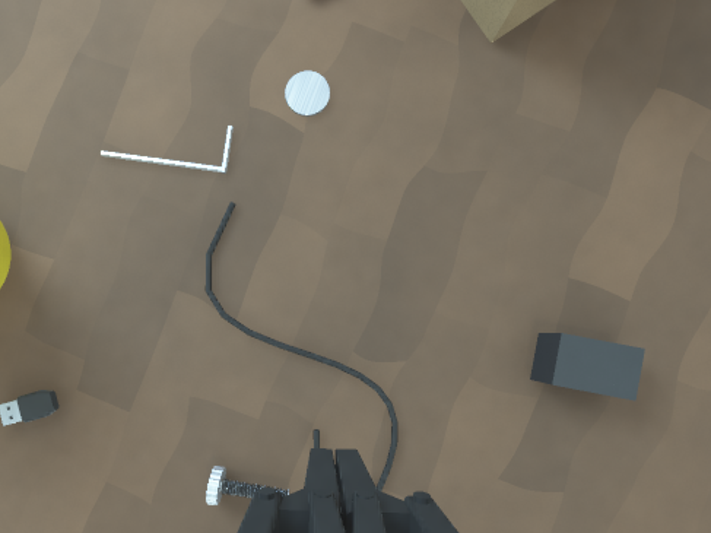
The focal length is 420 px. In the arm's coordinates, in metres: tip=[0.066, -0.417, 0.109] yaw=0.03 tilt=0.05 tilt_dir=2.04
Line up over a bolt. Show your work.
Bolt: at (231, 487)
Where the gripper would land: (328, 427)
Error right in the picture ≈ -0.050 m
Error up in the picture ≈ -0.030 m
Picture right, in the arm's axes = (cos(yaw), sin(yaw)) = (cos(0.03), sin(0.03)) = (1.000, 0.030)
Picture up, in the arm's axes = (-sin(yaw), cos(yaw)) = (-0.030, 1.000)
Move = error right × picture right + error up × picture up = -0.050 × (1.000, 0.030) + (-0.030) × (-0.030, 1.000) = (-0.049, -0.032) m
Goal = tip + move = (0.066, -0.417) + (-0.049, -0.032) = (0.017, -0.449) m
Length of the move = √((-0.049)² + (-0.032)²) = 0.059 m
Lined up before moving (within 0.02 m)? 0.059 ≥ 0.02, so no
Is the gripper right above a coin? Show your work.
Coin: at (307, 94)
Where the gripper would land: (328, 427)
Error right in the picture ≈ -0.014 m
Error up in the picture ≈ 0.185 m
Picture right, in the arm's axes = (cos(yaw), sin(yaw)) = (cos(0.03), sin(0.03)) = (1.000, 0.030)
Picture up, in the arm's axes = (-sin(yaw), cos(yaw)) = (-0.030, 1.000)
Move = error right × picture right + error up × picture up = -0.014 × (1.000, 0.030) + 0.185 × (-0.030, 1.000) = (-0.020, 0.185) m
Goal = tip + move = (0.066, -0.417) + (-0.020, 0.185) = (0.046, -0.232) m
Length of the move = √((-0.020)² + 0.185²) = 0.186 m
Lined up (within 0.02 m)? 0.186 ≥ 0.02, so no
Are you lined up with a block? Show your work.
Block: at (587, 365)
Where the gripper would land: (328, 427)
Error right in the picture ≈ 0.125 m
Error up in the picture ≈ 0.039 m
Picture right, in the arm's axes = (cos(yaw), sin(yaw)) = (cos(0.03), sin(0.03)) = (1.000, 0.030)
Picture up, in the arm's axes = (-sin(yaw), cos(yaw)) = (-0.030, 1.000)
Move = error right × picture right + error up × picture up = 0.125 × (1.000, 0.030) + 0.039 × (-0.030, 1.000) = (0.124, 0.043) m
Goal = tip + move = (0.066, -0.417) + (0.124, 0.043) = (0.190, -0.374) m
Length of the move = √(0.124² + 0.043²) = 0.131 m
Lined up (within 0.02 m)? 0.131 ≥ 0.02, so no
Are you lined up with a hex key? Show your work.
Hex key: at (178, 162)
Where the gripper would land: (328, 427)
Error right in the picture ≈ -0.086 m
Error up in the picture ≈ 0.146 m
Picture right, in the arm's axes = (cos(yaw), sin(yaw)) = (cos(0.03), sin(0.03)) = (1.000, 0.030)
Picture up, in the arm's axes = (-sin(yaw), cos(yaw)) = (-0.030, 1.000)
Move = error right × picture right + error up × picture up = -0.086 × (1.000, 0.030) + 0.146 × (-0.030, 1.000) = (-0.090, 0.143) m
Goal = tip + move = (0.066, -0.417) + (-0.090, 0.143) = (-0.024, -0.274) m
Length of the move = √((-0.090)² + 0.143²) = 0.169 m
Lined up (within 0.02 m)? 0.169 ≥ 0.02, so no
